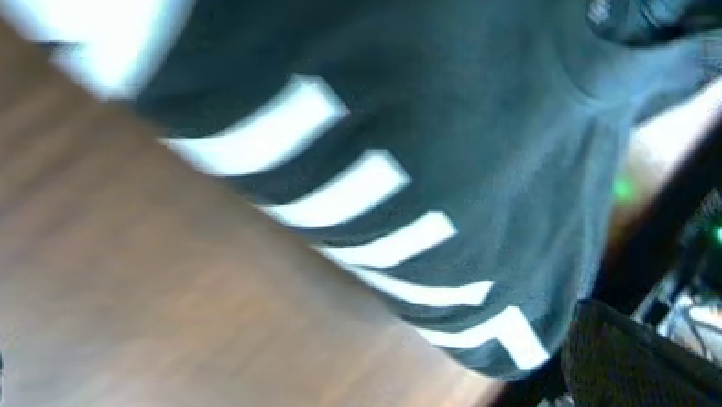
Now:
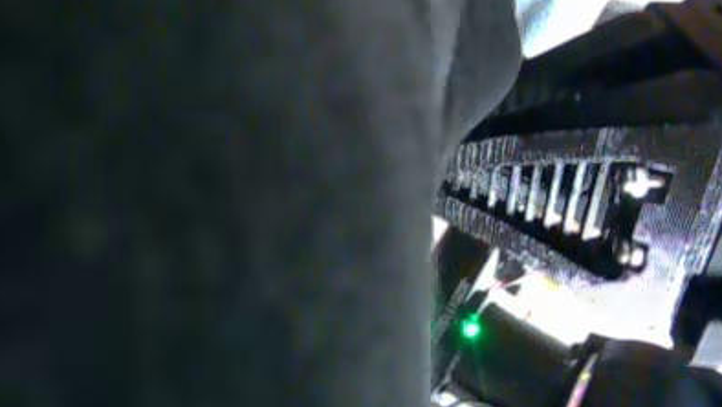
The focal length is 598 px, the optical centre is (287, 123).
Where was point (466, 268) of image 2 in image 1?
[712, 181]
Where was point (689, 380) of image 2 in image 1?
out of view
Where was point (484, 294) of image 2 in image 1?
out of view
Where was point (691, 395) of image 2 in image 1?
out of view
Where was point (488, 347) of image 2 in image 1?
out of view
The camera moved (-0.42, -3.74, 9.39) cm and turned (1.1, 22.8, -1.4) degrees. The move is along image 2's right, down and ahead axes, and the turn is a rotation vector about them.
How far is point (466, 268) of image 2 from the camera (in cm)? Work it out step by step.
Match in image 1: (712, 181)
Lens distortion: small
Without the rotation = (712, 181) rotated by (-1.1, -22.8, 1.4) degrees = (420, 188)
Shift in y = 188 − 268 = -80 px
Pixels from centre = 188 − 123 = 65 px
Depth = (focal length × move down − pixels from centre × move ahead) / shift = (598 × (-3.74) − 65 × 9.39) / (-80) = (-2236.52 − 610.35) / (-80) = -2846.87 / (-80) = 35.6 cm
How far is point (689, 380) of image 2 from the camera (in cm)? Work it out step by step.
Match in image 1: out of view, so can't triangulate
Depth ≈ 29.4 cm
